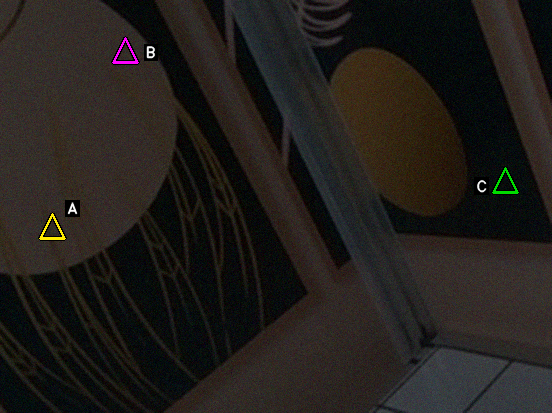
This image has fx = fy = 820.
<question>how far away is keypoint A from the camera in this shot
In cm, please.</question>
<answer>72.0 centimeters</answer>
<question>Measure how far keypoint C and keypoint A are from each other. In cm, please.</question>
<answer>39.4 centimeters</answer>
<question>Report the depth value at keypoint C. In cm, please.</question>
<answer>71.0 centimeters</answer>
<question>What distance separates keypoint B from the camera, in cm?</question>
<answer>75.5 centimeters</answer>
